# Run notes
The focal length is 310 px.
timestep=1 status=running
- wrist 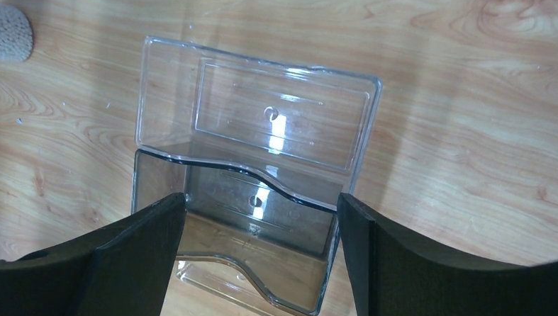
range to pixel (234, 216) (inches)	11.3
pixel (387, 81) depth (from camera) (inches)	8.8
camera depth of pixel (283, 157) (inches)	10.2
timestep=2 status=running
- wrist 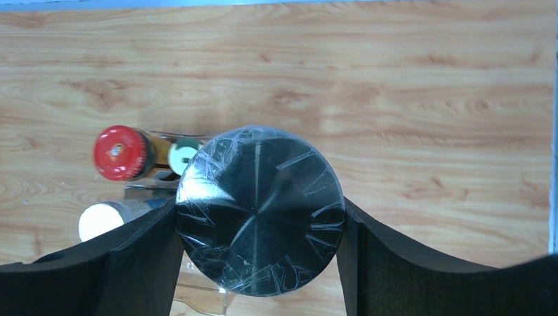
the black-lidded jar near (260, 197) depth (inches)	4.5
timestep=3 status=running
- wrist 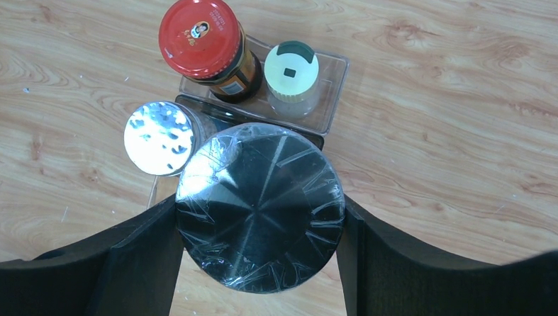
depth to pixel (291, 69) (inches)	10.2
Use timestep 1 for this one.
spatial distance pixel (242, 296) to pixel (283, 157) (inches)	5.9
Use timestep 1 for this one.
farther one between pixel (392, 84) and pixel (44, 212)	pixel (44, 212)
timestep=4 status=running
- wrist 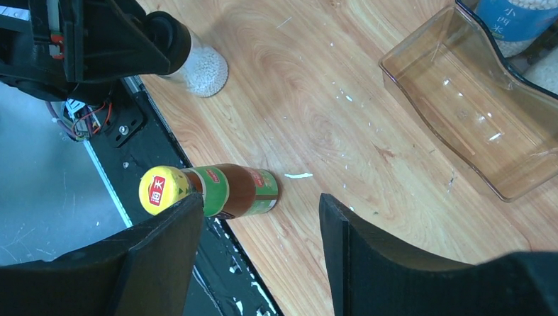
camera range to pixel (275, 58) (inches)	15.3
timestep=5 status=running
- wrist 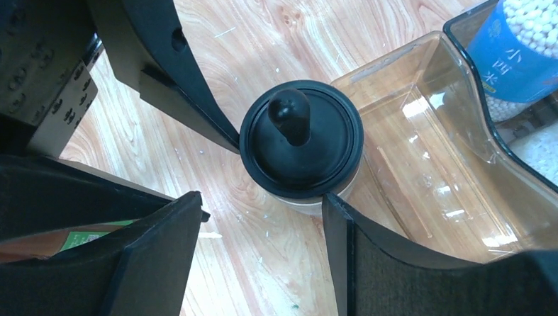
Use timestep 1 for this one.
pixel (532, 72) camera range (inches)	7.7
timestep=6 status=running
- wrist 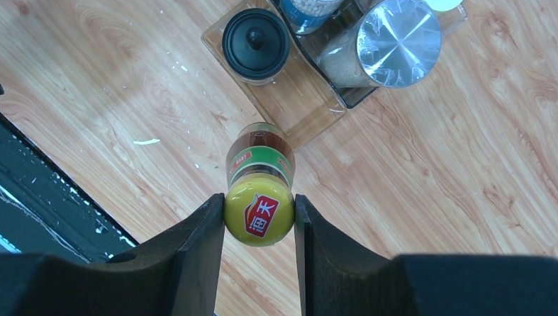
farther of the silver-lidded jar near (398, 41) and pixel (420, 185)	pixel (420, 185)
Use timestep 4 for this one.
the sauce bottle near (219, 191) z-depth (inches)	9.4
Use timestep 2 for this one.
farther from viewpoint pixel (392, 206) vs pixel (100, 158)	pixel (392, 206)
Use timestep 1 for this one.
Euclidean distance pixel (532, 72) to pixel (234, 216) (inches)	9.8
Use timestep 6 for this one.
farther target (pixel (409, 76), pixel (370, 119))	pixel (370, 119)
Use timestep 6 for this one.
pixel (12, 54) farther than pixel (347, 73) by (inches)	2.8
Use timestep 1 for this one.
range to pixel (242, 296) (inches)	11.9
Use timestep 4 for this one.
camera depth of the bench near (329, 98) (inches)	14.2
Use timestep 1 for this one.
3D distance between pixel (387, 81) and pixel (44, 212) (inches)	16.8
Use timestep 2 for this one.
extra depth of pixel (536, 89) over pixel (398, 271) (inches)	13.7
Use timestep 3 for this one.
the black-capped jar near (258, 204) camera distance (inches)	4.7
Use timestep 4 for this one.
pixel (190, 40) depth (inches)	13.0
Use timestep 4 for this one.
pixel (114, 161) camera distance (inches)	17.7
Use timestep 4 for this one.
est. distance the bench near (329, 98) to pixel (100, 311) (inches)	13.0
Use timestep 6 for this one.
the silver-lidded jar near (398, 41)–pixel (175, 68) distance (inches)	10.4
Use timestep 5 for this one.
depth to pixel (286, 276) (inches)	9.4
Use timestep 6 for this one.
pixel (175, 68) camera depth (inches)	14.9
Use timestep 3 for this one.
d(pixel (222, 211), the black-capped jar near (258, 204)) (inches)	0.6
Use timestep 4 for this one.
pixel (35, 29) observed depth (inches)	8.5
